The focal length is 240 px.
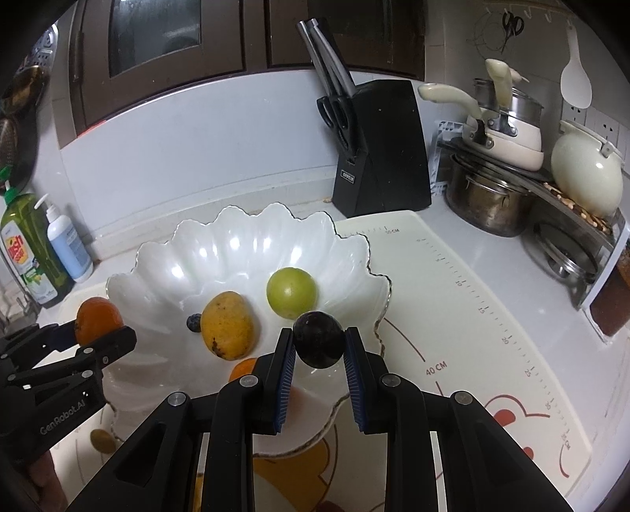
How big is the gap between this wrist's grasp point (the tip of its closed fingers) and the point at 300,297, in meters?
0.087

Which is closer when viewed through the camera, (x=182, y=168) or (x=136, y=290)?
(x=136, y=290)

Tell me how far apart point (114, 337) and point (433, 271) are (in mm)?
340

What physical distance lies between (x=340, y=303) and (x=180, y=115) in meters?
0.368

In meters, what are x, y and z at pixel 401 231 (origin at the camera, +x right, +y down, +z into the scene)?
(0.131, -0.062, 0.365)

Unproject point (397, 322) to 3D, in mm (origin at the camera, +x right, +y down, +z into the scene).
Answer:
(83, 53, 239)

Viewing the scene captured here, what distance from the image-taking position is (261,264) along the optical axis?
285 millimetres

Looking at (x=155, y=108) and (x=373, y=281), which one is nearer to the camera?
(x=373, y=281)

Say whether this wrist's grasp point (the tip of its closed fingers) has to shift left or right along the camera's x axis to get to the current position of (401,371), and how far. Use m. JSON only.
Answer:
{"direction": "right", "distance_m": 0.075}

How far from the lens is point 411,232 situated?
14.28 inches

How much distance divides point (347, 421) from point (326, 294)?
0.126 metres

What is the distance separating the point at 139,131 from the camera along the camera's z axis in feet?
0.867

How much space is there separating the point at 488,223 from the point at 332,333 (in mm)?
402

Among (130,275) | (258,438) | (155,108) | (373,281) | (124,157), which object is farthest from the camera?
(124,157)

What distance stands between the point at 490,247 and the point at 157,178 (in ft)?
1.902

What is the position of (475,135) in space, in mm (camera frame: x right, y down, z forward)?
(275, -237, 311)

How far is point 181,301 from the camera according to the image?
256mm

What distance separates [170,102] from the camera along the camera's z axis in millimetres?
259

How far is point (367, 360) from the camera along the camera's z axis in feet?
0.289

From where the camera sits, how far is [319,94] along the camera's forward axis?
0.332 metres

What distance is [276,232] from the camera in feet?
0.930

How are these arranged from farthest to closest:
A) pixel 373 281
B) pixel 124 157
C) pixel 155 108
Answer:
1. pixel 124 157
2. pixel 155 108
3. pixel 373 281

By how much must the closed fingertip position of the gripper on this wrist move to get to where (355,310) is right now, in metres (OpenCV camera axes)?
(0.031, -0.003, 0.075)

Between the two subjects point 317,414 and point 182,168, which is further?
point 182,168

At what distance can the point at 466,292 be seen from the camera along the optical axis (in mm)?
263

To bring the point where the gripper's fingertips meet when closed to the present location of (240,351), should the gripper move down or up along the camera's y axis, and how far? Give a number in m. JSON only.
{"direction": "down", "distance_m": 0.029}

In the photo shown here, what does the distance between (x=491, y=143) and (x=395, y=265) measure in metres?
0.278
